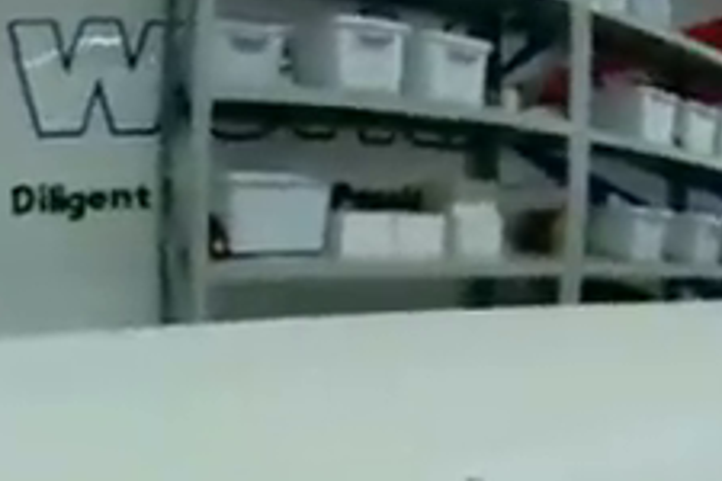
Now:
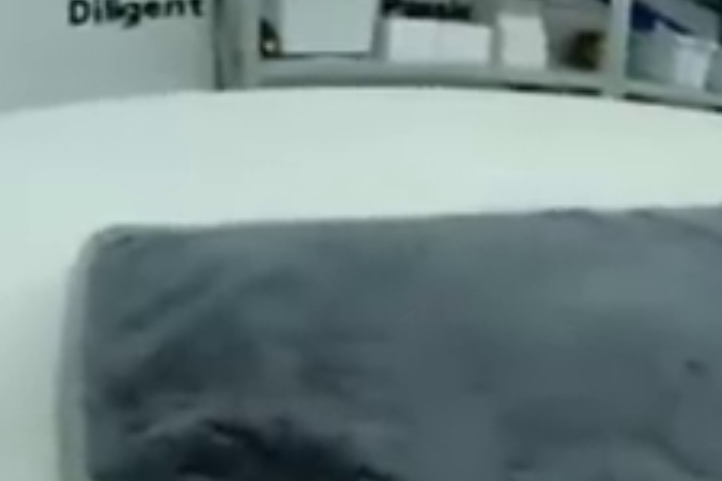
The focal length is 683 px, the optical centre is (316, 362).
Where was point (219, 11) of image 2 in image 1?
[167, 204]
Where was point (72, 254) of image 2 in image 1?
out of view
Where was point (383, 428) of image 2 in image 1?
out of view
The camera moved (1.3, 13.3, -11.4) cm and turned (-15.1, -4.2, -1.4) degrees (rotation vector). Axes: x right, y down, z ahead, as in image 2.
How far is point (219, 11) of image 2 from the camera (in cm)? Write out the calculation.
Match in image 1: (167, 204)
Lens distortion: too large to triangulate
Estimated depth ≈ 240.0 cm
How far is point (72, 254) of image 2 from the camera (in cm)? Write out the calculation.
Match in image 1: out of view, so can't triangulate
Estimated depth ≈ 36.6 cm
